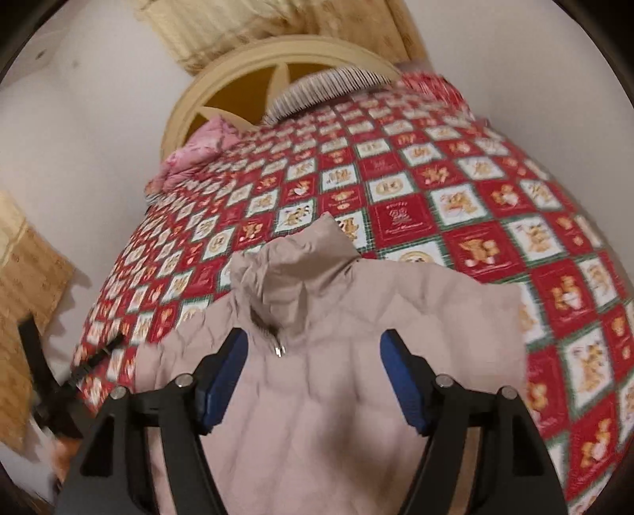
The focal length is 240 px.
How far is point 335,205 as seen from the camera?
1.372 feet

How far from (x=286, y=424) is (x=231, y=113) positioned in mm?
1646

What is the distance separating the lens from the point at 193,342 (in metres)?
0.308

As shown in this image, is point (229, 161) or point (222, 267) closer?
point (222, 267)

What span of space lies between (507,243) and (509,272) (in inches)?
1.83

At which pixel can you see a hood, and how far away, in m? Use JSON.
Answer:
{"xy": [308, 259], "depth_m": 0.258}

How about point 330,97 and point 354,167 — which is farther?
point 330,97

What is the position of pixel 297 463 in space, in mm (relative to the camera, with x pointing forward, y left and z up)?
(172, 11, -176)

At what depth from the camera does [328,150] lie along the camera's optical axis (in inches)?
23.35

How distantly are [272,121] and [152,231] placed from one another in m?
0.761

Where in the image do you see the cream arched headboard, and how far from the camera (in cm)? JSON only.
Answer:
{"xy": [222, 75], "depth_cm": 106.3}

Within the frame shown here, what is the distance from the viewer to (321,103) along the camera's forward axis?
3.135 ft

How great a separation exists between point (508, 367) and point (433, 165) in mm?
376

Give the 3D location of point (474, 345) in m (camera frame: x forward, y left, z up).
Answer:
(0.163, -0.138, -0.062)

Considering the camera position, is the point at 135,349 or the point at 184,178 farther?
the point at 184,178

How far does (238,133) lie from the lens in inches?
48.61

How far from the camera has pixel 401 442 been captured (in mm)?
149

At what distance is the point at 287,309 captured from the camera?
25.5 centimetres

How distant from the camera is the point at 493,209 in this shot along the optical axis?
27.1 cm
